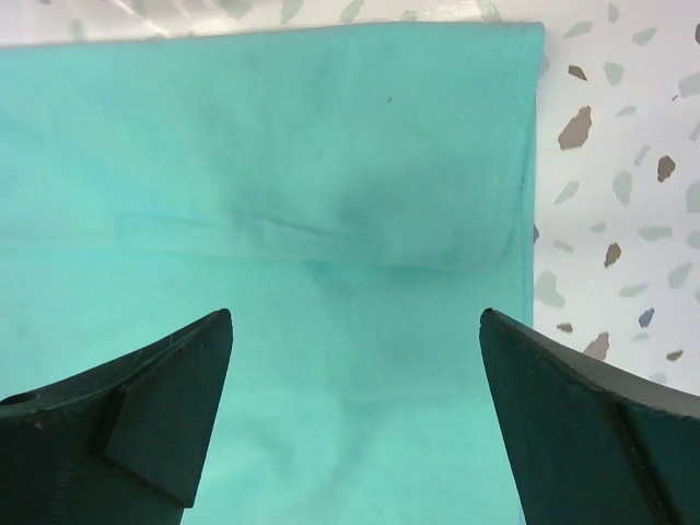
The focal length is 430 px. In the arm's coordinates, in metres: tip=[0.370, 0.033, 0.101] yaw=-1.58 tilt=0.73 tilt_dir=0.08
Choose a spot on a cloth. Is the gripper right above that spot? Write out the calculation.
Cloth: at (324, 185)
Going straight down, the gripper lands at: (369, 277)
Error right in the image: about -0.023 m
Error up in the image: about 0.050 m
Image right, in the arm's axes = (cos(yaw), sin(yaw)) = (cos(-1.58), sin(-1.58)) = (-0.009, -1.000)
Image up, in the arm's axes = (-sin(yaw), cos(yaw)) = (1.000, -0.009)
Move = error right * image right + error up * image up = -0.023 * (-0.009, -1.000) + 0.050 * (1.000, -0.009) = (0.050, 0.023) m
Goal = tip + move = (0.370, 0.033) + (0.050, 0.023) = (0.420, 0.056) m
Length of the move = sqrt(0.050^2 + 0.023^2) = 0.055 m
Lined up (within 0.02 m)? 0.055 >= 0.02, so no
